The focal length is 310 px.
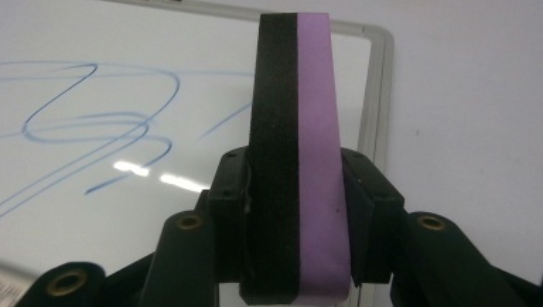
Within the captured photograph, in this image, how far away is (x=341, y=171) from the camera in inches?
3.70

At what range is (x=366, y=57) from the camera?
241mm

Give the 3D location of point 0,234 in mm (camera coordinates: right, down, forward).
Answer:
(-152, 45, 166)

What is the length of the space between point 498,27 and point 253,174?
291 millimetres

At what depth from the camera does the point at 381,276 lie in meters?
0.077

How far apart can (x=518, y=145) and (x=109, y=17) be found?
1.102ft

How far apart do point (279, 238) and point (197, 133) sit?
0.442 ft

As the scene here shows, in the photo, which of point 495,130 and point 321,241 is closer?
point 321,241

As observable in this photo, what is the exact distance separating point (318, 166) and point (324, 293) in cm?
3.6

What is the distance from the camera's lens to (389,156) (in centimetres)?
19.9

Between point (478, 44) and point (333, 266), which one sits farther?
point (478, 44)

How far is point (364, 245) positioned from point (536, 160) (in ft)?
0.624

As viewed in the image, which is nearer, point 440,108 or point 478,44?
point 440,108

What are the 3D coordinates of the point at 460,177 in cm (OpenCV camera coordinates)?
(11.6, 1.5, 19.1)

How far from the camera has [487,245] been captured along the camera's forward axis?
0.169 metres

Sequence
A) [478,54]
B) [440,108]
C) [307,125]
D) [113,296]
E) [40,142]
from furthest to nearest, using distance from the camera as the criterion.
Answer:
[478,54], [440,108], [40,142], [307,125], [113,296]

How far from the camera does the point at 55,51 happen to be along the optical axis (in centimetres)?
24.9

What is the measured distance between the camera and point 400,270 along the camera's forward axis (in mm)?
71

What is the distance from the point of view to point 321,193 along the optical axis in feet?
0.296

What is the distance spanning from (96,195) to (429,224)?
0.177 metres

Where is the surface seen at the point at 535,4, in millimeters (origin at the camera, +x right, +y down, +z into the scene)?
(239, -135, 288)

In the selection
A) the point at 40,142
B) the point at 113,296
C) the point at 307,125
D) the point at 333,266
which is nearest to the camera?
the point at 113,296

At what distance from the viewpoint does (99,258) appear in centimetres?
15.9
